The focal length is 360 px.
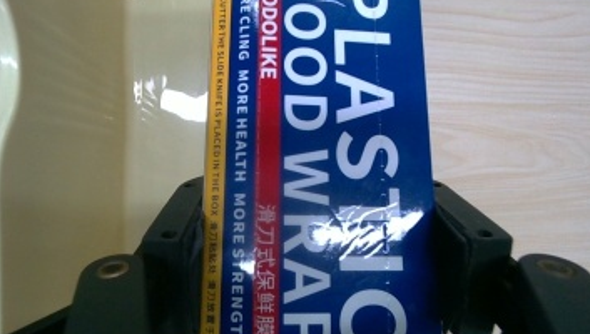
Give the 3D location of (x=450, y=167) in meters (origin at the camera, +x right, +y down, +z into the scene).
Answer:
(0.144, 0.001, 0.346)

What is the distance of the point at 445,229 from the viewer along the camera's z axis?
0.270 ft

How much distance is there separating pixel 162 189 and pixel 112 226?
0.158 ft

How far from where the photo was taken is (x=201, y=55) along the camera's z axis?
11.62 inches

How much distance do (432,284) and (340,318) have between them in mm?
23

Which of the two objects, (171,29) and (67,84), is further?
(171,29)

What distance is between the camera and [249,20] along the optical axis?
9.3 cm

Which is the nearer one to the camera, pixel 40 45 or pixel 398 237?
pixel 398 237

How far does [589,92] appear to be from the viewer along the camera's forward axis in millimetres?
373

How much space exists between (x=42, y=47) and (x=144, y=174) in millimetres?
136

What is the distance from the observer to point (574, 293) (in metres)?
0.063

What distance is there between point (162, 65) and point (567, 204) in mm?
403

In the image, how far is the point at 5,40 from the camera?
0.144m

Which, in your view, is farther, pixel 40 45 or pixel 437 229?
pixel 40 45

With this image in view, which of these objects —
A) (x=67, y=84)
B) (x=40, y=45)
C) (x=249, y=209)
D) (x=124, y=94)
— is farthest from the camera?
(x=124, y=94)

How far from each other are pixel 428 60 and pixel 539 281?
1.005 feet

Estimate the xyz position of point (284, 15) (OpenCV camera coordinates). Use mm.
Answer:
(-3, -39, 94)

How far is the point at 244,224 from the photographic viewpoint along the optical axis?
0.082 m

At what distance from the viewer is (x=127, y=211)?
284mm

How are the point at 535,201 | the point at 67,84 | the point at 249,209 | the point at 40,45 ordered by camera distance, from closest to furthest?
the point at 249,209 → the point at 40,45 → the point at 67,84 → the point at 535,201

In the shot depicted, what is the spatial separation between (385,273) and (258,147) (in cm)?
4.1

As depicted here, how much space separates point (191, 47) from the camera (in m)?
0.293

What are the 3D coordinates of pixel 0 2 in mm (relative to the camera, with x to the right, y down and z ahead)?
(-118, -66, 140)
